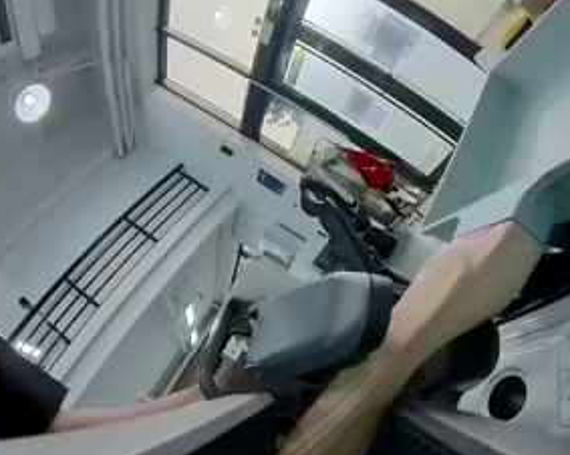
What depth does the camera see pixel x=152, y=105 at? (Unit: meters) 4.79
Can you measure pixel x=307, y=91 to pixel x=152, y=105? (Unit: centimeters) 275
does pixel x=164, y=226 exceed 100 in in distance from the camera yes
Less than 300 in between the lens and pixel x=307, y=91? yes
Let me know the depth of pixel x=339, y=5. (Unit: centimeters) 273
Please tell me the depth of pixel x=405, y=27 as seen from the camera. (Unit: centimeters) 255
